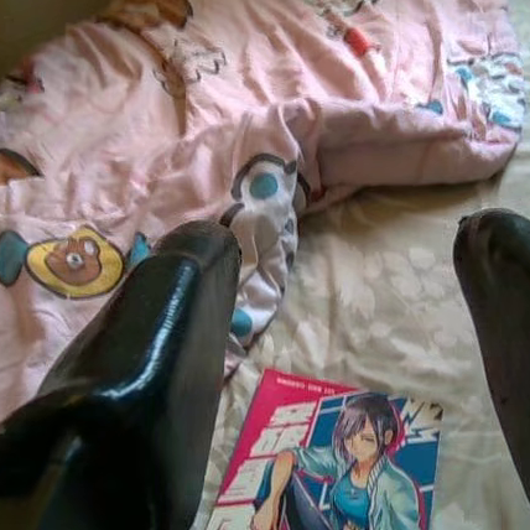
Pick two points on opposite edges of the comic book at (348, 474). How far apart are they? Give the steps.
Actual size ~ 14.9 cm
Edge pixels: (231, 459), (434, 485)
Apparent size = sqrt((434 - 231)**2 + (485 - 459)**2) = 205 px
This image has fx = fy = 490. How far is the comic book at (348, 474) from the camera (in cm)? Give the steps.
Depth = focal length * actual size / apparent size = 490 * 14.9 / 205 = 35.6 cm
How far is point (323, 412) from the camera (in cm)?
38.8
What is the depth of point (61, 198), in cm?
46.9
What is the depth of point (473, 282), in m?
0.092
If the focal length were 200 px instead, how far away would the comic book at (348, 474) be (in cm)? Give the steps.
Depth = focal length * actual size / apparent size = 200 * 14.9 / 205 = 14.5 cm
